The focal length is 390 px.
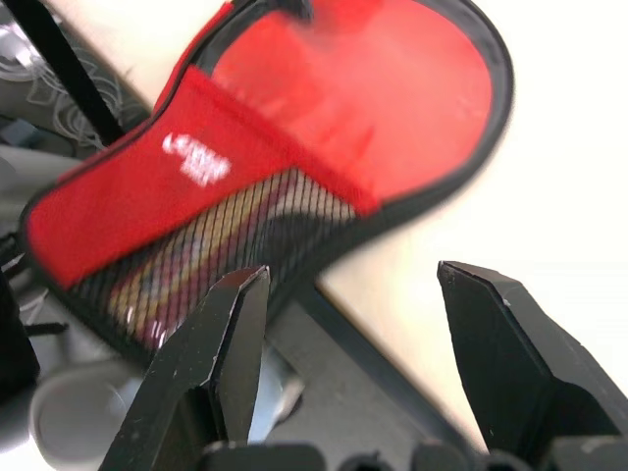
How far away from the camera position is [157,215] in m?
0.18

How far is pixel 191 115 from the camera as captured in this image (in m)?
0.20

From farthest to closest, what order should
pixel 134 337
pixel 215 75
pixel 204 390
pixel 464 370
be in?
pixel 215 75
pixel 134 337
pixel 464 370
pixel 204 390

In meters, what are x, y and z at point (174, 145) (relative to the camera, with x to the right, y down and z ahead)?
(-0.068, -0.046, 0.196)

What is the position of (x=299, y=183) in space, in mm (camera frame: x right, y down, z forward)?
(-4, -26, 195)

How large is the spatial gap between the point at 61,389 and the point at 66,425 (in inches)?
1.04

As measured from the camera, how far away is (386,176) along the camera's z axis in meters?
0.20

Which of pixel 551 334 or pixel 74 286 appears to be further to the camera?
pixel 74 286

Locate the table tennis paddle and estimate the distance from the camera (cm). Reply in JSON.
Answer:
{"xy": [187, 266], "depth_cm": 17.5}

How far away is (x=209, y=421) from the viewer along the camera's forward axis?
6.3 centimetres

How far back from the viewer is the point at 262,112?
0.682 feet

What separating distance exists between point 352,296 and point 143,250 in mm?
99

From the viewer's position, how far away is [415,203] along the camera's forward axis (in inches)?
7.92

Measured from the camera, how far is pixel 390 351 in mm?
182

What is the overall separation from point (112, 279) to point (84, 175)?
55 mm

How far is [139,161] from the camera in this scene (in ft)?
0.63

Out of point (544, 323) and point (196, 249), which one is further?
point (196, 249)

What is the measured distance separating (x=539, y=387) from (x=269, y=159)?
0.16 meters
